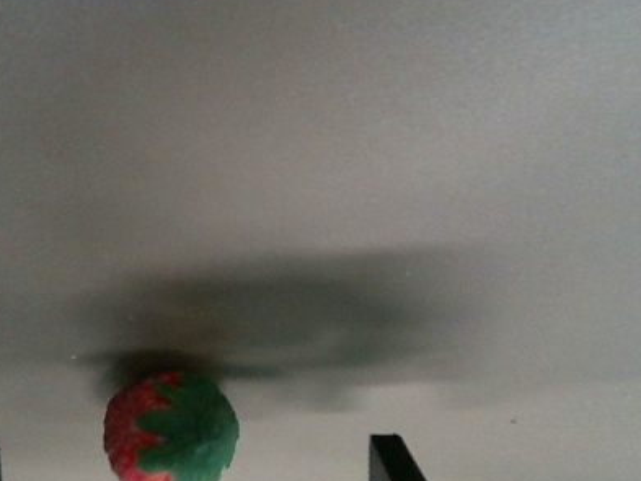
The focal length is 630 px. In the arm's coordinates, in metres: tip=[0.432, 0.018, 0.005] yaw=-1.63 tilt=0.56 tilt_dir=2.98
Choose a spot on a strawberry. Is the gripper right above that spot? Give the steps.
Strawberry: pixel (170, 426)
Where the gripper would land: (186, 447)
Offset right in the picture ≈ -0.003 m
Offset up in the picture ≈ 0.016 m
Picture right, in the arm's axes = (cos(yaw), sin(yaw)) = (cos(-1.63), sin(-1.63)) = (-0.059, -0.998)
Picture up, in the arm's axes = (-sin(yaw), cos(yaw)) = (0.998, -0.059)
Move = offset right * picture right + offset up * picture up = -0.003 * (-0.059, -0.998) + 0.016 * (0.998, -0.059) = (0.016, 0.002) m
Goal = tip + move = (0.432, 0.018) + (0.016, 0.002) = (0.448, 0.020) m
Distance to move = sqrt(0.016^2 + 0.002^2) = 0.016 m
Lined up (within 0.02 m)? 0.016 < 0.02, so yes
